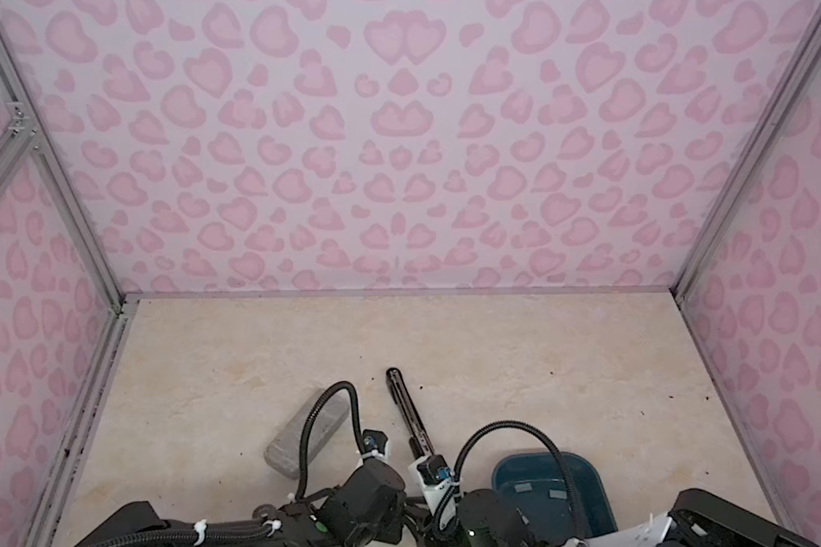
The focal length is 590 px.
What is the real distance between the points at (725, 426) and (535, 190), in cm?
53.4
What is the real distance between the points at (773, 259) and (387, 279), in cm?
69.2
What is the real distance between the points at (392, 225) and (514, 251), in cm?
25.5
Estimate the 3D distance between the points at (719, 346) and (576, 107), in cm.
55.8
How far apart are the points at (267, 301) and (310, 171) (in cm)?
30.2
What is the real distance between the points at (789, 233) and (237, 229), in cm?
96.2
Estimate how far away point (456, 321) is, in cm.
119.3
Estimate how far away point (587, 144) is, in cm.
102.3
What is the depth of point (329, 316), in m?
1.199
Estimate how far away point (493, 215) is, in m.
1.132
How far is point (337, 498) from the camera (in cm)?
69.6
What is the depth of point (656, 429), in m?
1.028
